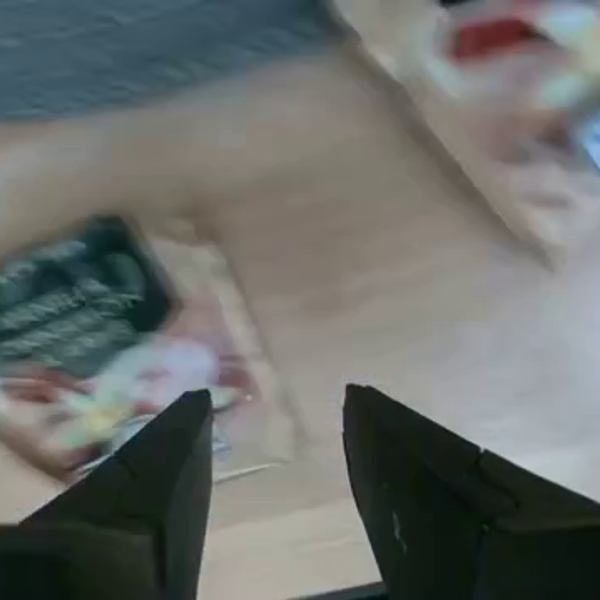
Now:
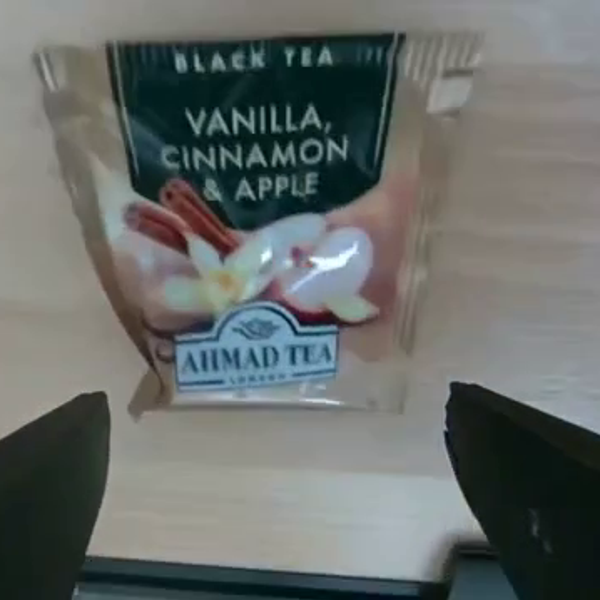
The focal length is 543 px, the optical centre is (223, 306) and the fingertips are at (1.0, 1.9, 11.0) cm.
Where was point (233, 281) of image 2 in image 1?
[108, 411]
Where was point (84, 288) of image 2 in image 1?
out of view
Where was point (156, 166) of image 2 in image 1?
out of view
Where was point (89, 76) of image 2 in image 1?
out of view
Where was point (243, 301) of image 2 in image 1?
[123, 422]
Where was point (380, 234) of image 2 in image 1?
[208, 337]
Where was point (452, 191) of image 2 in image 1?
[244, 288]
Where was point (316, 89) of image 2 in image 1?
[88, 267]
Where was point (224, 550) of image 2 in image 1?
out of view
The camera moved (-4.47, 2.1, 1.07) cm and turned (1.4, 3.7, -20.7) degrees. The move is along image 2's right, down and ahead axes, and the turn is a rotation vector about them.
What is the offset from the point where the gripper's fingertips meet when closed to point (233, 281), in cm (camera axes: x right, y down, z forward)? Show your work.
Same point in image 1: (108, 411)
Lens distortion: small
With the camera's turn undone = (108, 411) rotated by (-1.4, -3.7, 20.7) degrees = (38, 372)
Parallax in x = 38 - 233 = -195 px
Pixels from centre = 38 - 223 = -185 px
Depth = (focal length · move right - pixels from centre · move ahead) / parallax = (543 · (-4.47) - (-185) · 1.07) / (-195) = (-2427.21 - (-197.95)) / (-195) = -2229.26 / (-195) = 11.4 cm
Right of the camera = (x - centre x) · depth / focal length = (233 - 223) · 11.4 / 543 = 0.2 cm
Down from the camera = (y - centre y) · depth / focal length = (281 - 306) · 11.4 / 543 = -0.5 cm
From the fingertips = (right, down, depth) - fingertips = (0.2, -0.5, 11.4) - (1.0, 1.9, 11.0) = (-0.8, -2.4, 0.4) cm
Would closing now pinch that exact spot? no
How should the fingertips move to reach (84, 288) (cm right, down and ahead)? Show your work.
Same point in image 1: out of view, so can't triangulate
Depth by eye ≈ 12.0 cm
Right of the camera = (x - centre x) · depth / focal length = (84 - 223) · 12.0 / 543 = -3.1 cm
Down from the camera = (y - centre y) · depth / focal length = (288 - 306) · 12.0 / 543 = -0.4 cm
From the fingertips = (right, down, depth) - fingertips = (-3.1, -0.4, 12.0) - (1.0, 1.9, 11.0) = (-4.1, -2.3, 1.0) cm
Would closing now pinch that exact spot? no
